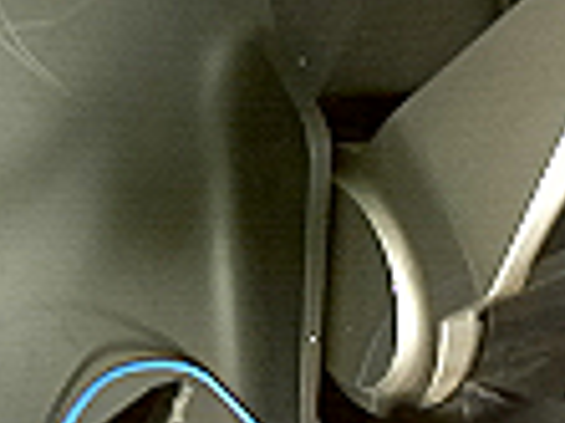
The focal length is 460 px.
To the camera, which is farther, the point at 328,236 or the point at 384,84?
the point at 384,84

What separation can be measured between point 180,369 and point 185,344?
1.3 centimetres

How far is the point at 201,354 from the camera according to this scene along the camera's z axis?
0.776 ft

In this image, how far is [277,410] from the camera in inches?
9.66

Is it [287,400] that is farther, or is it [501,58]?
[287,400]

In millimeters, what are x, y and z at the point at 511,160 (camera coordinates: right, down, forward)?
(75, -17, 156)

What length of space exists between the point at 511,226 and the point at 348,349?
9.1 centimetres

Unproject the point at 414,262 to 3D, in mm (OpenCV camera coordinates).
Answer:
(51, 20, 181)

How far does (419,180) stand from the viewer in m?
0.180

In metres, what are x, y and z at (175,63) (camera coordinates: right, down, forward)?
(-0.047, -0.065, 0.200)

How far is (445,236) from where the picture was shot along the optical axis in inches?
6.83

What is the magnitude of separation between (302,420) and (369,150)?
0.141 m

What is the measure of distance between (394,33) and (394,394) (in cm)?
22.5

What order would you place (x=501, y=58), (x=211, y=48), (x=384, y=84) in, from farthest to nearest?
(x=384, y=84)
(x=211, y=48)
(x=501, y=58)

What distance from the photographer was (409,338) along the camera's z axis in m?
0.183

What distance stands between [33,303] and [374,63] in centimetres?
24.3

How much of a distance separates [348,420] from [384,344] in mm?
86

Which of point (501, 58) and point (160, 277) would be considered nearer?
point (501, 58)

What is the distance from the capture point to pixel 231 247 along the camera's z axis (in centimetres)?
22.6

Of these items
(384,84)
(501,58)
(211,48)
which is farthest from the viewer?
(384,84)

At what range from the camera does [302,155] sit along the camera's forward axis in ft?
0.634

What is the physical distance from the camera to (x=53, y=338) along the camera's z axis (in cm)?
20.2

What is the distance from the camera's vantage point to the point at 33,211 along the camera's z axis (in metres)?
0.186
